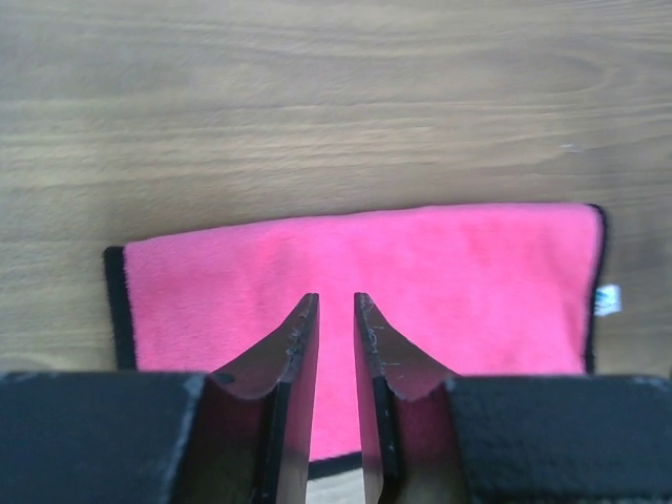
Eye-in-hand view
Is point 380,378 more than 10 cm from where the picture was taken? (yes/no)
No
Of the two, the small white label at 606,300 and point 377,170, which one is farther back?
The small white label at 606,300
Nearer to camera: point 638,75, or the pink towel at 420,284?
The pink towel at 420,284
